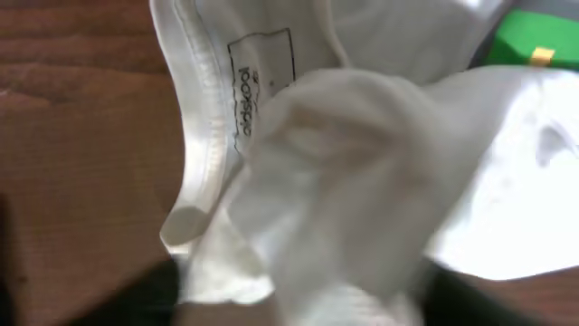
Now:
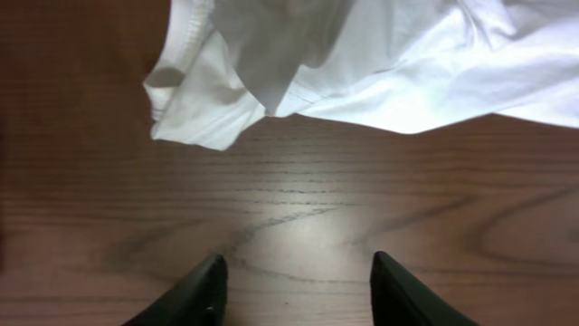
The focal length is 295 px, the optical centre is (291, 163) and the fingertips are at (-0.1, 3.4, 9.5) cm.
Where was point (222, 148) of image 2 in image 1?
[253, 299]
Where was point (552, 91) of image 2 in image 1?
out of view
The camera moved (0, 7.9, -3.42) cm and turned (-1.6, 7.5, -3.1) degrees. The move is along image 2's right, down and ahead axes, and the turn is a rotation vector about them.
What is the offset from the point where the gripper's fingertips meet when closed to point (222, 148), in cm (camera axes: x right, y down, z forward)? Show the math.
In image 1: (253, 299)
Lens distortion: small
Without the rotation = (253, 299) rotated by (1.6, -7.5, 3.1) degrees = (206, 289)
Disparity in y = 289 − 148 = 141 px
Pixels from centre = 289 − 163 = 126 px
Depth = (focal length × move down − pixels from centre × move ahead) ÷ disparity = (295 × 7.9 − 126 × (-3.42)) ÷ 141 = (2330.5 − (-430.92)) ÷ 141 = 2761.42 ÷ 141 = 19.6 cm
Right of the camera = (x − centre x) × depth ÷ focal length = (222 − 291) × 19.6 ÷ 295 = -4.6 cm
Down from the camera = (y − centre y) × depth ÷ focal length = (148 − 163) × 19.6 ÷ 295 = -1.0 cm
Offset = (right, down, depth) − fingertips = (-4.6, -1.0, 19.6) − (-0.1, 3.4, 9.5) = (-4.5, -4.4, 10.1) cm
Is that point where the fingertips would close? no
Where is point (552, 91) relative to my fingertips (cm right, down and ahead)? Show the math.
In image 1: out of view, so can't triangulate
Estimated depth ≈ 17.8 cm
Right of the camera ≈ 16.0 cm
Down from the camera ≈ -4.5 cm
Offset = (right, down, depth) − fingertips = (16.0, -4.5, 17.8) − (-0.1, 3.4, 9.5) = (16.1, -7.9, 8.3) cm
Is that point where the fingertips would close? no
